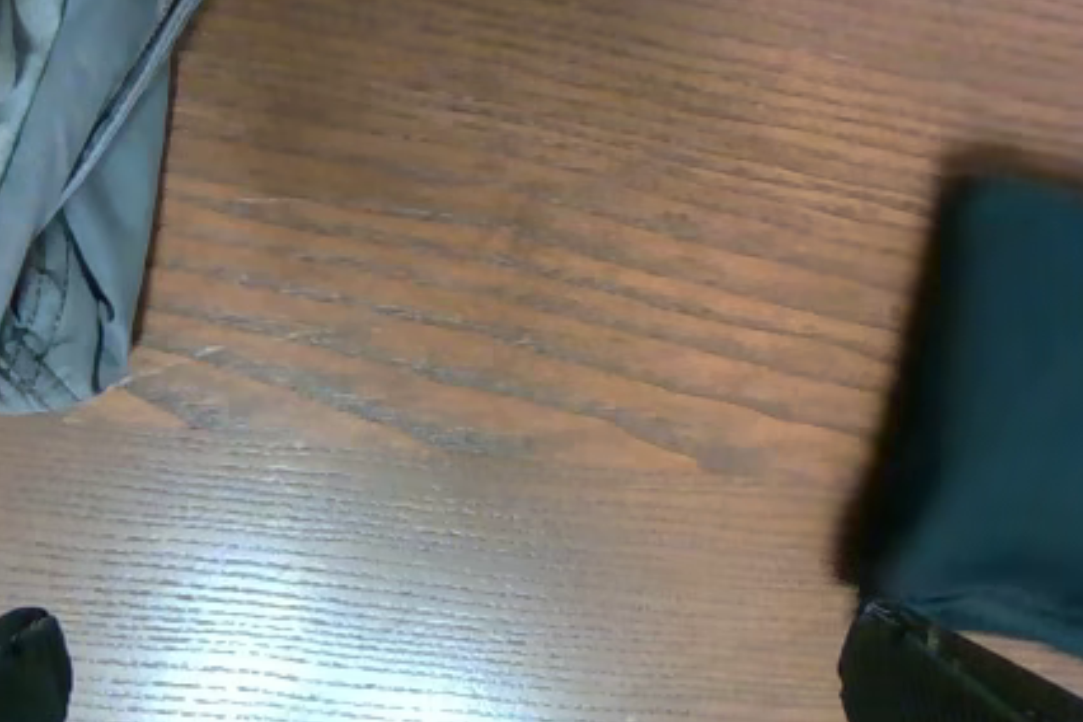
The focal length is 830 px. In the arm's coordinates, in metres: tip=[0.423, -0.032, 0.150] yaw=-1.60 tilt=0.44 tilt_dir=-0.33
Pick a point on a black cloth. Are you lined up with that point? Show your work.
Black cloth: at (1071, 466)
Where the gripper would land: (385, 448)
Offset right in the picture: about 0.226 m
Offset up in the picture: about -0.008 m
Picture right, in the arm's axes = (cos(yaw), sin(yaw)) = (cos(-1.60), sin(-1.60)) = (-0.029, -1.000)
Picture up, in the arm's axes = (-sin(yaw), cos(yaw)) = (1.000, -0.029)
Move = offset right * picture right + offset up * picture up = 0.226 * (-0.029, -1.000) + (-0.008) * (1.000, -0.029) = (-0.015, -0.226) m
Goal = tip + move = (0.423, -0.032) + (-0.015, -0.226) = (0.408, -0.258) m
Distance to move = sqrt((-0.015)^2 + (-0.226)^2) = 0.226 m
Lined up (within 0.02 m)? 0.226 >= 0.02, so no
